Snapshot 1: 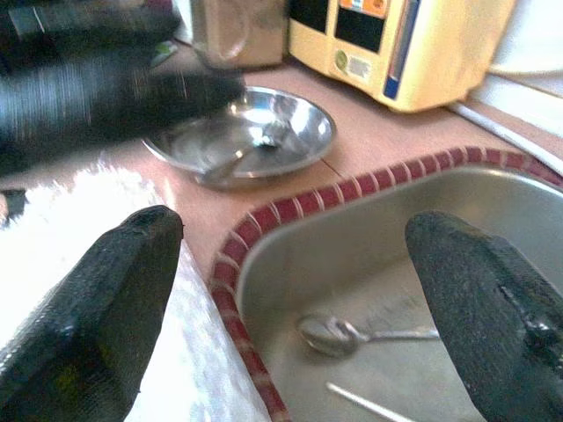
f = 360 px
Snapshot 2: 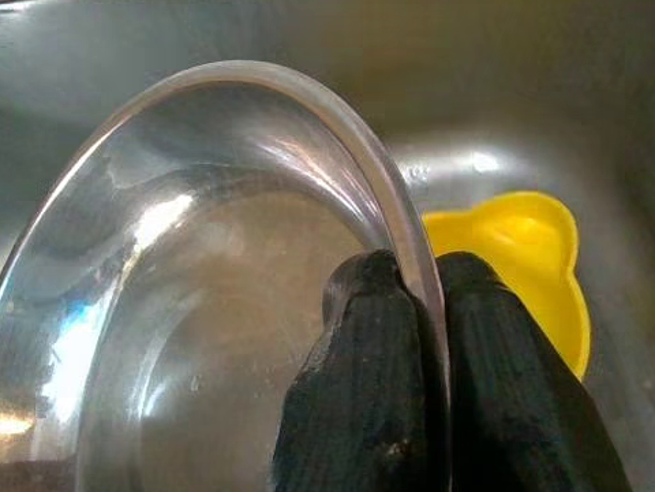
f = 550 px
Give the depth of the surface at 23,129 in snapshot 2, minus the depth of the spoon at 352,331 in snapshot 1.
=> -8.8 centimeters
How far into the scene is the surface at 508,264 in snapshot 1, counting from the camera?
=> 6.5 centimeters
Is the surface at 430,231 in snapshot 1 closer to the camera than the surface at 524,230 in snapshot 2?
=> Yep
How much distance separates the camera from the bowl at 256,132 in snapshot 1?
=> 34.9 centimeters
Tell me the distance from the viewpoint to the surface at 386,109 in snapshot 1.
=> 40.7 centimeters
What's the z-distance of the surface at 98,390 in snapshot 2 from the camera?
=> 18.6 centimeters
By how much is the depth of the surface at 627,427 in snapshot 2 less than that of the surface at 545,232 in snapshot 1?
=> 10.0 centimeters
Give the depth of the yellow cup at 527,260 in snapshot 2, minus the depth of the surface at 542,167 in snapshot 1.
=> -9.3 centimeters
